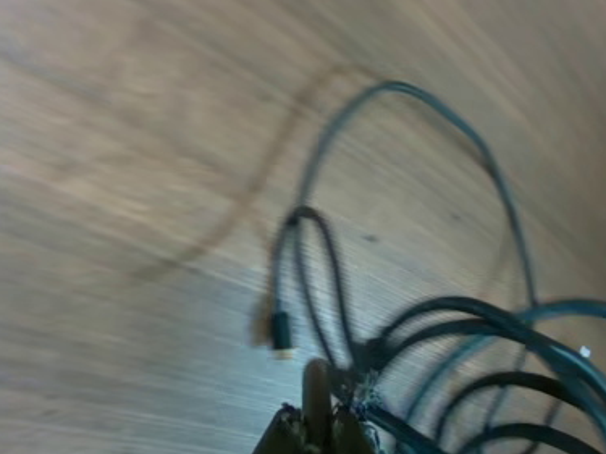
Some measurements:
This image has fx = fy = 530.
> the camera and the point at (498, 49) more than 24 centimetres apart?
yes
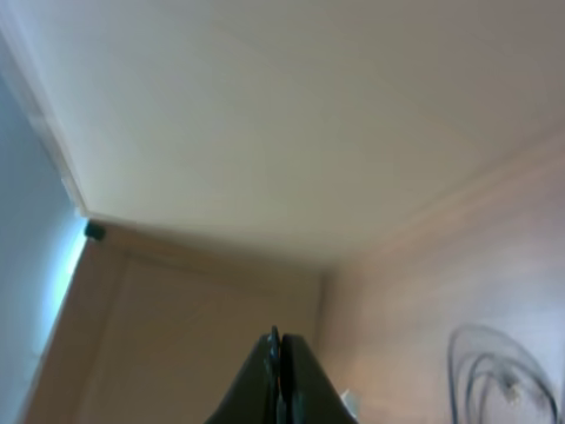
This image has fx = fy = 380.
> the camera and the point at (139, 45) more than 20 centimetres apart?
yes
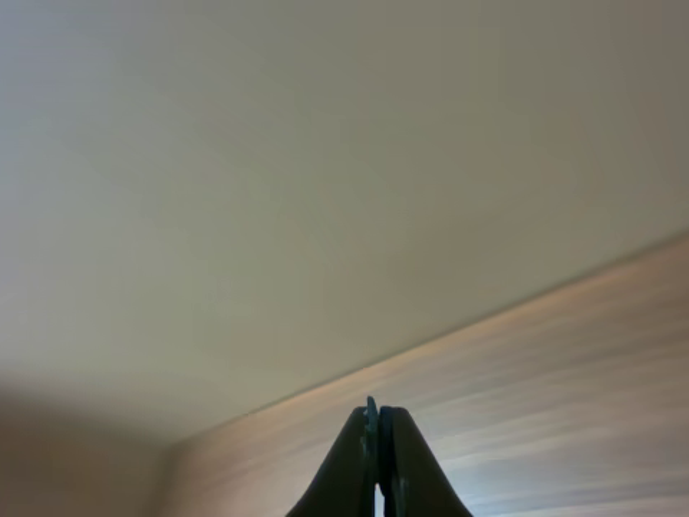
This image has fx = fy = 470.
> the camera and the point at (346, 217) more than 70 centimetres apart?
no
